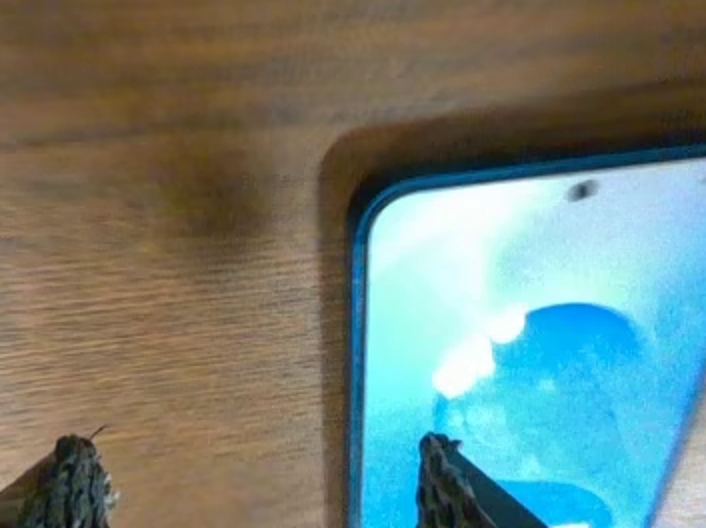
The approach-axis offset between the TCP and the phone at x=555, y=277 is 25 millimetres.
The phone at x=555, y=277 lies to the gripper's right.
